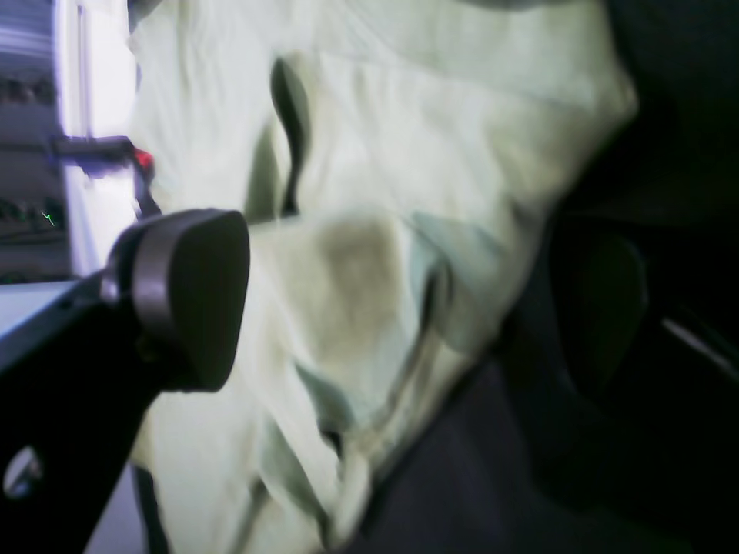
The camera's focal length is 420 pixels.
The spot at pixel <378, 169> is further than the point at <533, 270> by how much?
about 0.026 m
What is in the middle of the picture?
A crumpled, pale greenish cloth
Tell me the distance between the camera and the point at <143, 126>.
about 0.306 m
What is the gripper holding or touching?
Possibly the pale cloth; contact isn't clear
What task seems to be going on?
The robot seems to be handling or folding a piece of cloth.
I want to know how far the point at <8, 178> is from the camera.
about 0.662 m
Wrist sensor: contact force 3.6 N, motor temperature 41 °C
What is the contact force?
3.6 N
